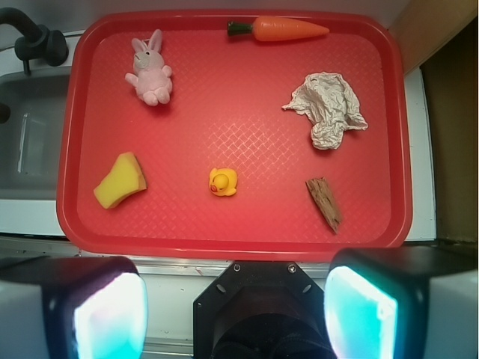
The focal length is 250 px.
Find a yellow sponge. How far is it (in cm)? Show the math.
Location: (120, 180)
Edges: (94, 194), (140, 167)
Size in pixels = √((140 - 94)² + (194 - 167)²) = 53 px
Physical size ≈ 5.8 cm
Distance = focal length × physical size / size in pixels = 250 × 5.8 / 53 = 27.4 cm
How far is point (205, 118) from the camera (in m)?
0.30
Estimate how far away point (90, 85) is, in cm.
31.1
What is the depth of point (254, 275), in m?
0.27
